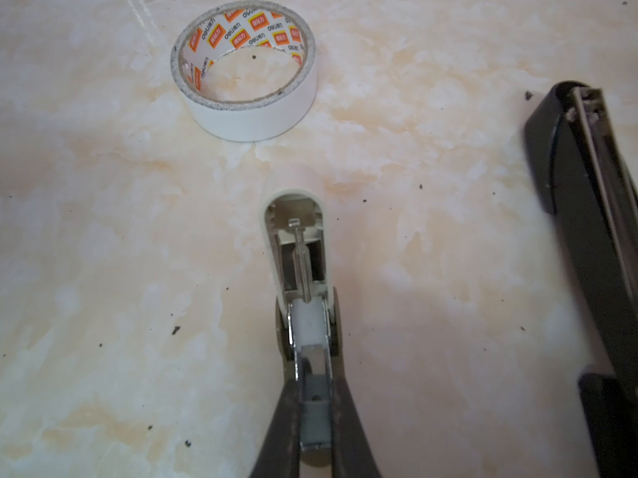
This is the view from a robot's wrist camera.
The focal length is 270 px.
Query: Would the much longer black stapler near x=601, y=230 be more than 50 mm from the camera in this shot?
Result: yep
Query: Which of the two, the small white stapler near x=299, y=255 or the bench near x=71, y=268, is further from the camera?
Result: bench
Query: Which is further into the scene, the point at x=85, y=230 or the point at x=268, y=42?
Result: point at x=268, y=42
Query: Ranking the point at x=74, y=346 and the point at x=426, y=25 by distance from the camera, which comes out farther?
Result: point at x=426, y=25
